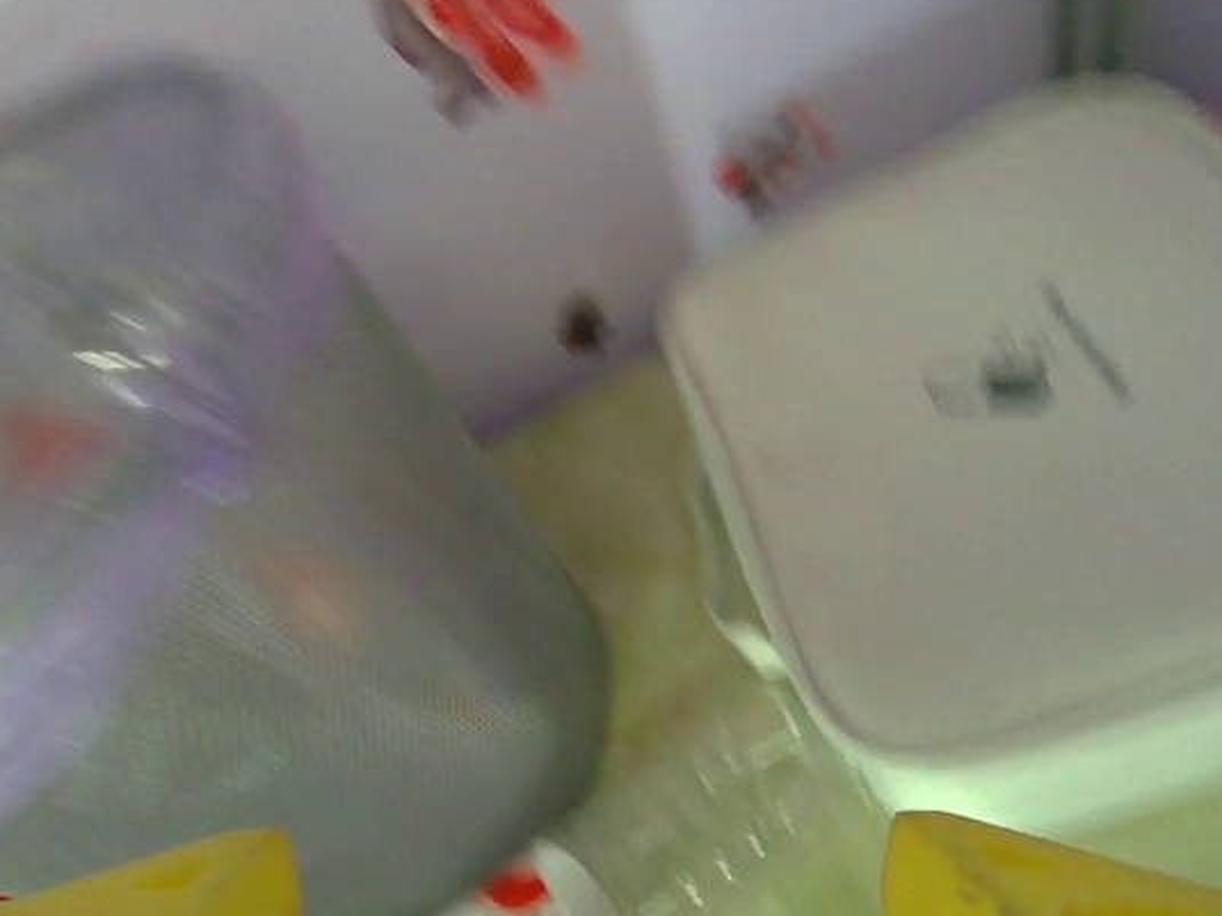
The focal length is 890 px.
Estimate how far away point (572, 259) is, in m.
0.496
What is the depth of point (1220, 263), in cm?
30.6
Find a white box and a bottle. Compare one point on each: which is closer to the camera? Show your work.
White box: pixel (990, 394), depth ≈ 31.6 cm
Bottle: pixel (654, 878), depth ≈ 36.5 cm
Compare the depths: 31.6 < 36.5
Closer to the camera: white box
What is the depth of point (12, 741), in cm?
18.9
